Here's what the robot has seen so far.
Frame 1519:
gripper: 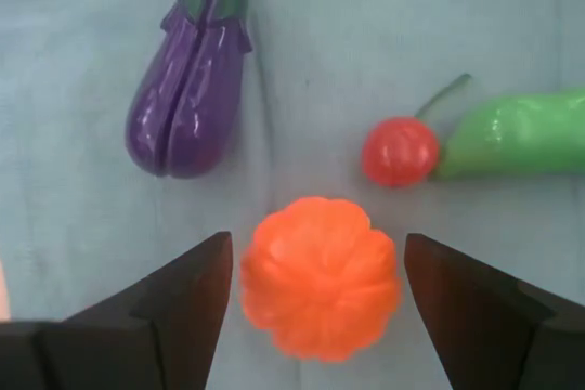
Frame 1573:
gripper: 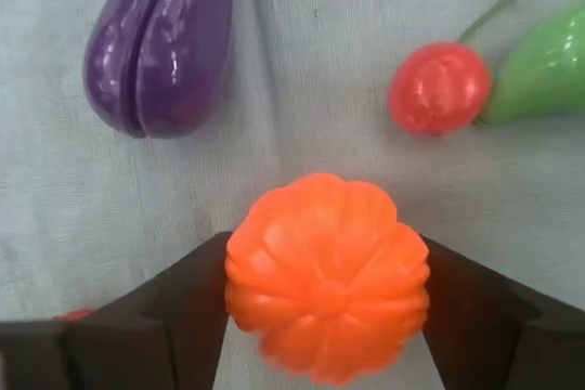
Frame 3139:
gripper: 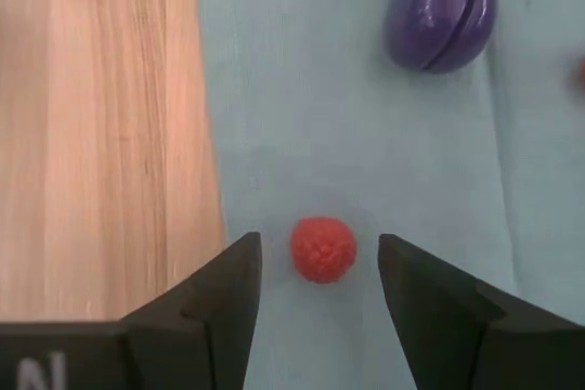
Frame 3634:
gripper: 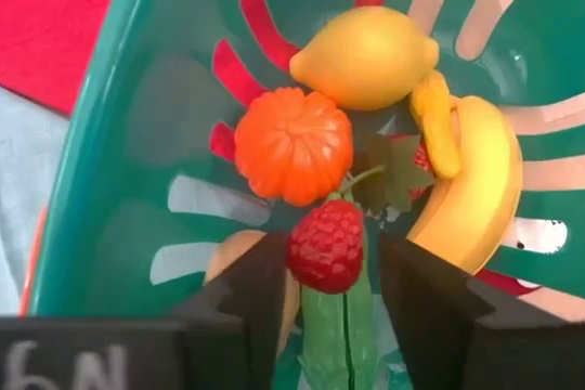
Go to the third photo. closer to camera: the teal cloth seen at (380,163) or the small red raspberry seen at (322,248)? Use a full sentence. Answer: Out of the teal cloth seen at (380,163) and the small red raspberry seen at (322,248), closest to the camera is the small red raspberry.
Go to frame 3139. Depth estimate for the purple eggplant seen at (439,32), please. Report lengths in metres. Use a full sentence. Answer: The picture puts the purple eggplant seen at (439,32) at a depth of 0.107 metres.
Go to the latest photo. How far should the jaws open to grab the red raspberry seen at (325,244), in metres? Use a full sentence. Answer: The red raspberry seen at (325,244) is roughly 0.021 metres across.
